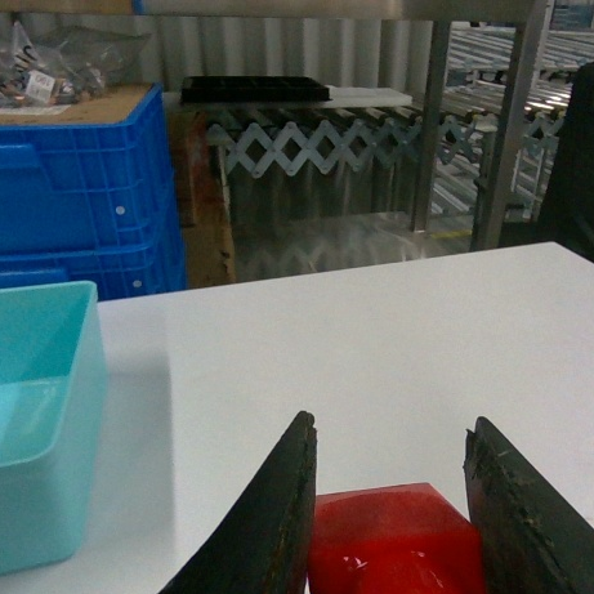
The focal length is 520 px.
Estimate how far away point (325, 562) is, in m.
0.084
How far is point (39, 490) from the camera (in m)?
0.308
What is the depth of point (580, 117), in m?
1.075
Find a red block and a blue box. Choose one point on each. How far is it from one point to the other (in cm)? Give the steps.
Red block: pixel (396, 558), depth ≈ 8.3 cm
Blue box: pixel (7, 427), depth ≈ 45.5 cm
Offset across the image ≈ 30.4 cm
Depth offset = 45.5 - 8.3 = 37.2 cm
Total distance = √(offset across the image² + depth offset²) = √(30.4² + 37.2²) = 48.0 cm
